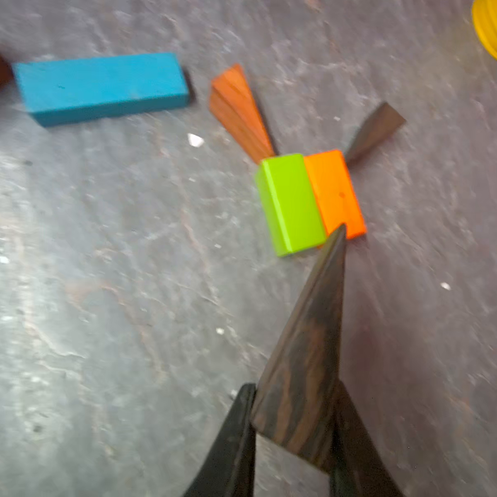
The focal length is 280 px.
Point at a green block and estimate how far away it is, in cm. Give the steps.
Pixel: (283, 180)
Edge pixels: (276, 156), (302, 249)
Apparent size = sqrt((302 - 276)^2 + (249 - 156)^2) = 97 px
Actual size ≈ 6.0 cm
Depth = focal length * actual size / apparent size = 280 * 6.0 / 97 = 17.3 cm
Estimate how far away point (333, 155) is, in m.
0.20
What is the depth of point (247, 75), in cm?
22.1
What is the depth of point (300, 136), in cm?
22.8
